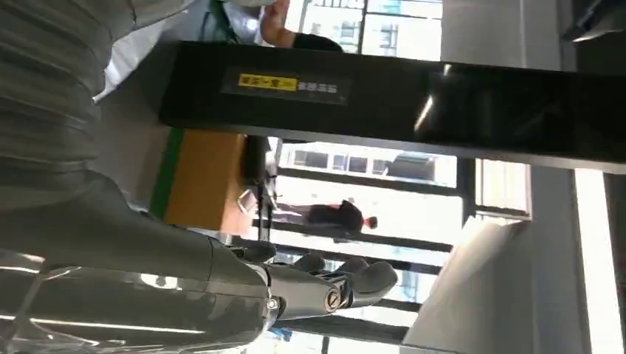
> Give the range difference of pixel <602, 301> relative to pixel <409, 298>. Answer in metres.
-1.31m
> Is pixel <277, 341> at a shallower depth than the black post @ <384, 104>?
Nope
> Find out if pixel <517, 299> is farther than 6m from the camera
Nope
